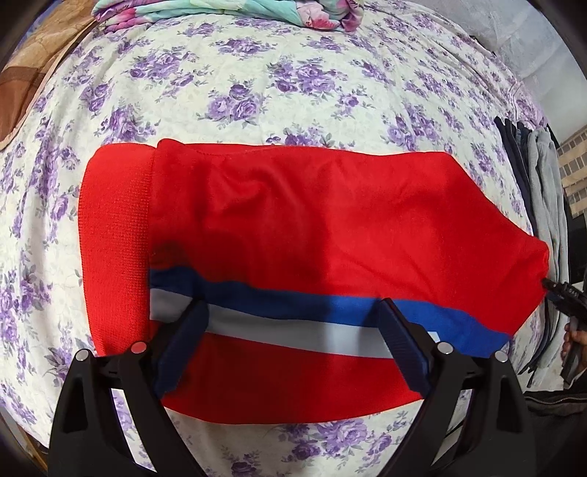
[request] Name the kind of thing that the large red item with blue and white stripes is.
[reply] A piece of clothing
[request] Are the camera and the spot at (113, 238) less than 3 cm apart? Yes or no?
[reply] No.
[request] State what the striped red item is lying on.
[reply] The striped red item is lying on a white sheet with purple flowers.
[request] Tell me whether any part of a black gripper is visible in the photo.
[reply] Yes, black gripper fingers are visible along the bottom of the photo.
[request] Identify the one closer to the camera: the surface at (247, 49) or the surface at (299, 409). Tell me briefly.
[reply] The surface at (299, 409) is in front.
